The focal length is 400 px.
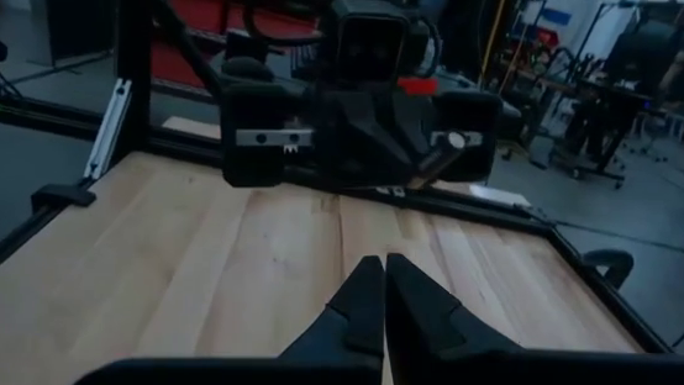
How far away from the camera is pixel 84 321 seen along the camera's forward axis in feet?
1.095

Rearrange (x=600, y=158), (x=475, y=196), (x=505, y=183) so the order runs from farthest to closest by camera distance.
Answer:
(x=600, y=158) > (x=505, y=183) > (x=475, y=196)

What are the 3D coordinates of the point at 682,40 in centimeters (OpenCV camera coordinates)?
(353.8, -158.5, 426.8)

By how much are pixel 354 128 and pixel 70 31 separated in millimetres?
3913

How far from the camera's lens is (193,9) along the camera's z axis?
7.773 feet

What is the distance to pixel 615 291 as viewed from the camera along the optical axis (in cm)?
58.5

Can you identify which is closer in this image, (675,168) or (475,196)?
(475,196)

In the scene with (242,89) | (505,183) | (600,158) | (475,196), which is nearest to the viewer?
(242,89)

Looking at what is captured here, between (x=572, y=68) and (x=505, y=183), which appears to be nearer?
(x=505, y=183)

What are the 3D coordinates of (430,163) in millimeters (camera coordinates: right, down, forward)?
(43, -14, 197)

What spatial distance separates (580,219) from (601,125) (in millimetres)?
1526

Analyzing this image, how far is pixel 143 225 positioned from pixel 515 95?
490.8 centimetres

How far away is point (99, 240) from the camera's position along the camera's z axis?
42.5 cm

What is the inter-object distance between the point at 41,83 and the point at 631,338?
11.500 ft

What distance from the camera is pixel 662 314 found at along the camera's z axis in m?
2.277

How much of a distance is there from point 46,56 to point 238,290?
3.744 m

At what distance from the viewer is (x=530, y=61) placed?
463.1 centimetres

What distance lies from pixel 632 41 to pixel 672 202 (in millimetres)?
1747

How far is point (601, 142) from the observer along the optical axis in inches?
169.14

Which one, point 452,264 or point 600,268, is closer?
point 452,264

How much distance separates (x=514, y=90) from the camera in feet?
15.486

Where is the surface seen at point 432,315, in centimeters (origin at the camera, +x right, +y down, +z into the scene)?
(1.6, 2.2, 7.0)

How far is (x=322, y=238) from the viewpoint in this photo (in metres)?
0.540
